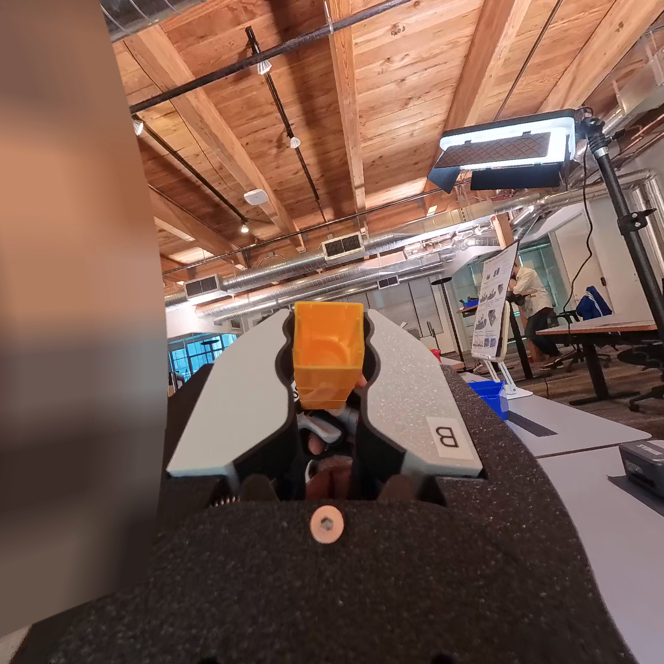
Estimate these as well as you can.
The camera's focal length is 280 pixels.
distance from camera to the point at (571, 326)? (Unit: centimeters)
It's 252.7 centimeters away.
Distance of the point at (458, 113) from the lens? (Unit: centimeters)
305.7 centimeters, roughly.
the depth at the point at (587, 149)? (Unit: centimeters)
Approximately 332.1 centimeters.
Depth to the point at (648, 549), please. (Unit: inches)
About 14.0 inches from the camera.
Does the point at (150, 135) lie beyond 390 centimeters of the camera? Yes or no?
No.
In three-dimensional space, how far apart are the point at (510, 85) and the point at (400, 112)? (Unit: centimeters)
Approximately 125.2 centimeters.
